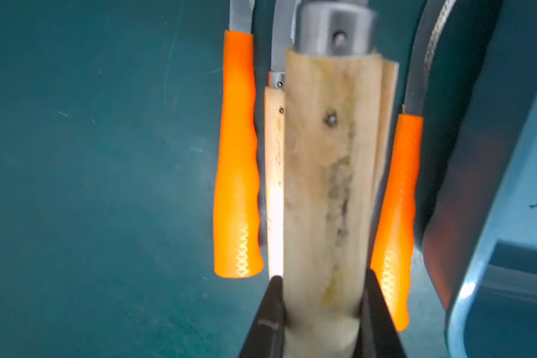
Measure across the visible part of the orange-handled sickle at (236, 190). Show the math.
Actual size ≈ 14.3 cm
Opposite edges: (231, 30), (239, 277)
Size in the image = sqrt((239 - 231)^2 + (277 - 30)^2) = 247 px
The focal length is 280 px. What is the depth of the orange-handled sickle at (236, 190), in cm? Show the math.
Depth = focal length * actual size / size in the image = 280 * 14.3 / 247 = 16.2 cm
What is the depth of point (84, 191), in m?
0.189
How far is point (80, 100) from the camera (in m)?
0.173
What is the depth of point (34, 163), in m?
0.183
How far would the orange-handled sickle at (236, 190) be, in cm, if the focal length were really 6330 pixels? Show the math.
Depth = focal length * actual size / size in the image = 6330 * 14.3 / 247 = 366.5 cm
